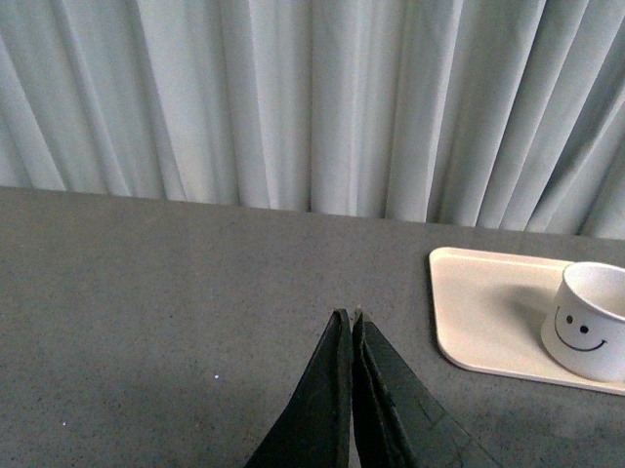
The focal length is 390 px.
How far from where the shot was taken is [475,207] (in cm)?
63.6

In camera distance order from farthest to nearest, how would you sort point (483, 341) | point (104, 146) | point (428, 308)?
point (104, 146) > point (428, 308) > point (483, 341)

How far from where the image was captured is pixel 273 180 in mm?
676

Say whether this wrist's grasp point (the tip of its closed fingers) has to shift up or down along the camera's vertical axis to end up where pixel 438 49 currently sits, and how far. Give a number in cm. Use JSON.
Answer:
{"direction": "up", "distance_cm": 27.0}

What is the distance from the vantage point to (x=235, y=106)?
0.599 metres

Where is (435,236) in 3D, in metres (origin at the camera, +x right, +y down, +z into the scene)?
(0.198, -0.005, 0.625)

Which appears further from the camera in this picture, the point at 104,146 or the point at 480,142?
the point at 104,146

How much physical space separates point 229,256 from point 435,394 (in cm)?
33.1

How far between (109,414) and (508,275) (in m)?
0.497

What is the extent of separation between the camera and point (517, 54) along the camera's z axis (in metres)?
0.482

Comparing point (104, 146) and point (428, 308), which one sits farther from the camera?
point (104, 146)

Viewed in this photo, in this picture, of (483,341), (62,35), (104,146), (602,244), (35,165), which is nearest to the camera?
(483,341)

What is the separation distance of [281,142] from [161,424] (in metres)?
0.458

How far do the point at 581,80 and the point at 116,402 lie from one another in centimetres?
64.4

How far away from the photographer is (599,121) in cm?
52.7

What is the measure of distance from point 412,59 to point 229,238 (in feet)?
1.221

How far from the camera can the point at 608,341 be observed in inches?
13.65

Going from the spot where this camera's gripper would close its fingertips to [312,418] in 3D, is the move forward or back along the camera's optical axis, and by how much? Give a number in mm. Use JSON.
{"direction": "back", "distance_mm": 38}

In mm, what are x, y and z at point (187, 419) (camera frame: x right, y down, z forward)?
(-108, 158, 339)

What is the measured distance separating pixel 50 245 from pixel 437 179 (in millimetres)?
620

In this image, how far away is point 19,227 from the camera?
0.631m

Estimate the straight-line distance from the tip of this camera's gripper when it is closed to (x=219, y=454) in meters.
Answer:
0.274

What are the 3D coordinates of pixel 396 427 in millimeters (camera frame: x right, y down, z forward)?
(14, 30, 62)

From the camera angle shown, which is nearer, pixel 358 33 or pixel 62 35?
pixel 358 33

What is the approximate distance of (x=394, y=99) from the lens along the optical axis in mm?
591

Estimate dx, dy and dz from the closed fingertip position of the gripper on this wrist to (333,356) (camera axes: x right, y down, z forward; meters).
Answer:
(-0.004, 0.002, -0.022)

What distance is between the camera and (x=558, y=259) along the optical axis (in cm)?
56.9
